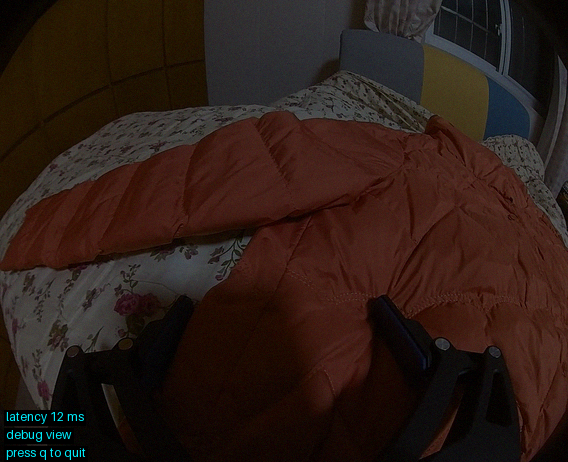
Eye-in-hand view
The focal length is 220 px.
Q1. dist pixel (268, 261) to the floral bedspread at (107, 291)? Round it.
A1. 12 centimetres

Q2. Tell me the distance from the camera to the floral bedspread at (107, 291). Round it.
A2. 11 centimetres

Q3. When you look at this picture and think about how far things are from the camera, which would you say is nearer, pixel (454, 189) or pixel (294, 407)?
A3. pixel (294, 407)

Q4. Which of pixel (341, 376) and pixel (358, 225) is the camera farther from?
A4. pixel (358, 225)

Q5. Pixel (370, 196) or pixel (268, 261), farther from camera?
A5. pixel (370, 196)

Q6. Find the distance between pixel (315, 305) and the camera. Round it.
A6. 9 centimetres

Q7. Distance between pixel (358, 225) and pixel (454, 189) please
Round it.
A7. 14 centimetres

